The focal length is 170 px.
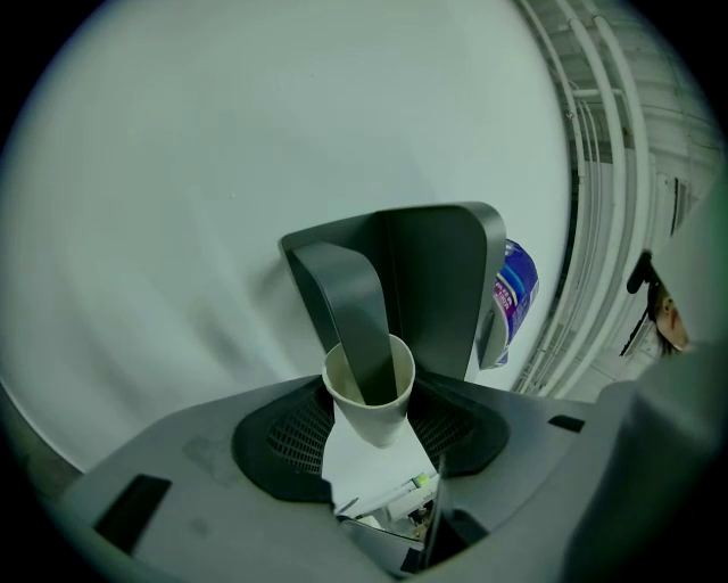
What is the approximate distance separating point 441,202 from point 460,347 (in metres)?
0.138

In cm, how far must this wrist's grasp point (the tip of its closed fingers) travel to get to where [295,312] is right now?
7.9

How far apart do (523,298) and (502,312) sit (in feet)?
0.116

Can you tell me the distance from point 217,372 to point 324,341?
0.108 metres

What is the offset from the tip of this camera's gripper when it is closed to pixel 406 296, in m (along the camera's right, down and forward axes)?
(0.027, -0.048, 0.036)

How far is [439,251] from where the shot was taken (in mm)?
95

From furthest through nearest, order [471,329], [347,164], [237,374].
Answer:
[237,374], [347,164], [471,329]

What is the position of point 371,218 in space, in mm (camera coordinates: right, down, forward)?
(4, -57, 129)

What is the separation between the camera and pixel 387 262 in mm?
148

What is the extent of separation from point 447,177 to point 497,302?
0.444 feet

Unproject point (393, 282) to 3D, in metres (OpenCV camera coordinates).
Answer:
(0.025, -0.007, 0.156)

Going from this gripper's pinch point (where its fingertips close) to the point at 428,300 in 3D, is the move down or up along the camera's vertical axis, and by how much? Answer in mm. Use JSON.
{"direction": "up", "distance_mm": 47}

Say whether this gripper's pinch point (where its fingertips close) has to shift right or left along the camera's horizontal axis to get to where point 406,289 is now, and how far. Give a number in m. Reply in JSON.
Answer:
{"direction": "right", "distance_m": 0.026}

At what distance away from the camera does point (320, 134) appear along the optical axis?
9.3 cm

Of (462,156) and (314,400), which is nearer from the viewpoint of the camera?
(314,400)

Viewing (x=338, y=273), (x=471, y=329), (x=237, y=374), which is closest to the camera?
(x=338, y=273)

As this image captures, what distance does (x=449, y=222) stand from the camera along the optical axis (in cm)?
8.1

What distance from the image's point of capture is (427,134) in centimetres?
12.0

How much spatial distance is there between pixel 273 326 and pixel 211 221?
0.090 meters

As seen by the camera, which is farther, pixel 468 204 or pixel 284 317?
pixel 284 317

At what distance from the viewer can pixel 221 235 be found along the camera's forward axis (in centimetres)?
9.1

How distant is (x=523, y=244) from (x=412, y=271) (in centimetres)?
31.8

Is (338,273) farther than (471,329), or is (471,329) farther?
(471,329)

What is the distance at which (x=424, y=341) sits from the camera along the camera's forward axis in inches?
5.30

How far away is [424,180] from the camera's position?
0.137m

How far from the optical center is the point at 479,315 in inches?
3.12

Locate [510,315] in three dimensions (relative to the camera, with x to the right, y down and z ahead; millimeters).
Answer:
(87, 15, 85)
